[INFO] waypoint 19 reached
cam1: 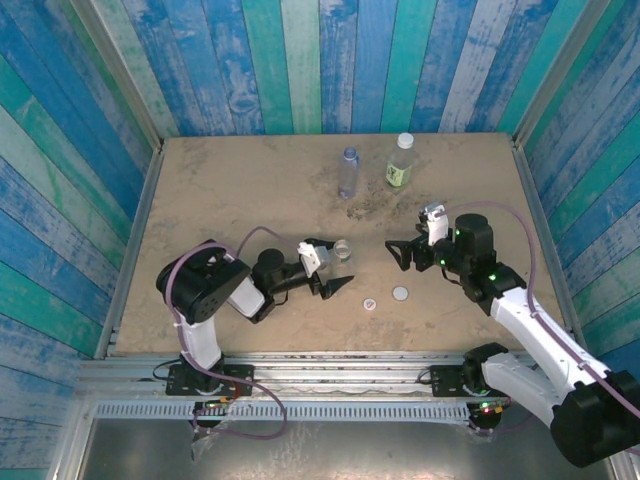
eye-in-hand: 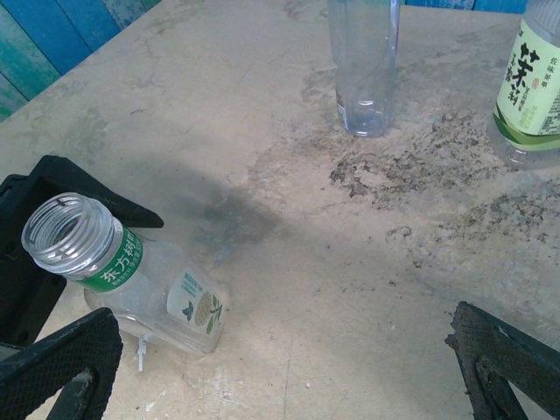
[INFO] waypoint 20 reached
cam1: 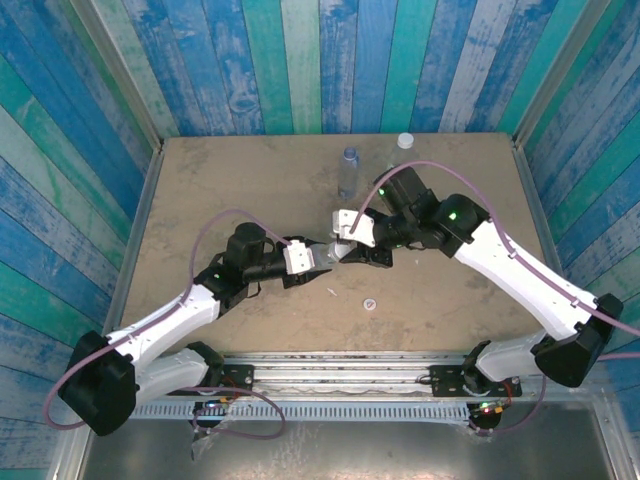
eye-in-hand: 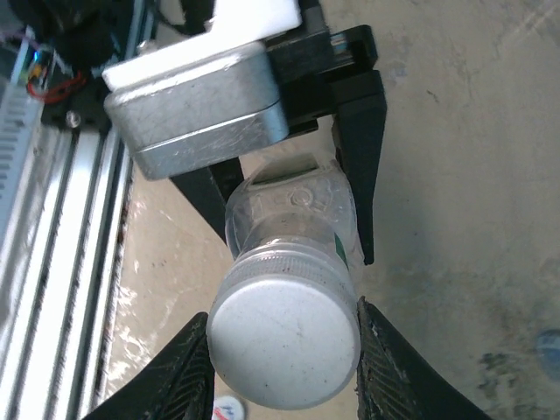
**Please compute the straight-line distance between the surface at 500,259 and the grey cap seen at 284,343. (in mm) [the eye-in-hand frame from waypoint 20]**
About 411 mm apart.

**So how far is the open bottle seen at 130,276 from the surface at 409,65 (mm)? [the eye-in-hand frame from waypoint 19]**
About 393 mm.

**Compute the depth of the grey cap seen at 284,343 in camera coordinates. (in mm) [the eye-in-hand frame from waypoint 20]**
Approximately 81 mm.

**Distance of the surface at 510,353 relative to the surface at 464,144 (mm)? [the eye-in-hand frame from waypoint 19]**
I'd say 304 mm.

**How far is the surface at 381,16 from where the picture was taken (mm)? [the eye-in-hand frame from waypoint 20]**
The depth is 497 mm.

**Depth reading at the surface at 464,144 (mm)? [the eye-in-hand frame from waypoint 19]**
It's 330 mm away.

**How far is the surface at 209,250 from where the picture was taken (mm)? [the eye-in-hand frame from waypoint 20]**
About 359 mm from the camera.

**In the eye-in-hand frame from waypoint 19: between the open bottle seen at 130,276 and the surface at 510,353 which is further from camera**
The open bottle seen at 130,276 is further.

